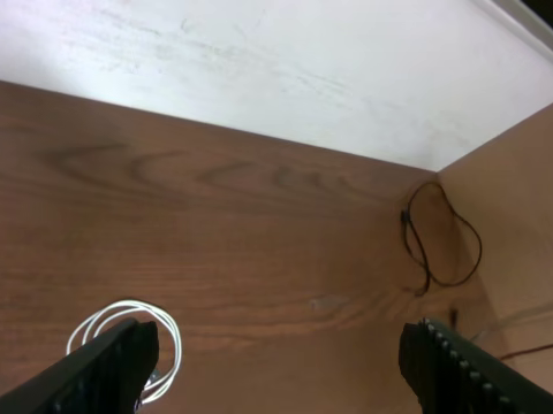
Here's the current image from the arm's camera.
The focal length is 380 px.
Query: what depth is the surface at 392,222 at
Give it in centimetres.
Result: About 78.6 centimetres.
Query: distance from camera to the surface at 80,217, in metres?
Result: About 0.442 metres.
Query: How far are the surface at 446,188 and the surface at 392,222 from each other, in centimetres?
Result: About 28.5 centimetres.
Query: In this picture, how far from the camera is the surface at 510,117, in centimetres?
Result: About 81.2 centimetres.
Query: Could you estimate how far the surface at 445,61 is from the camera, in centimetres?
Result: About 59.8 centimetres.
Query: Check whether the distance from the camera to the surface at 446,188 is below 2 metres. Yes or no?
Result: Yes.
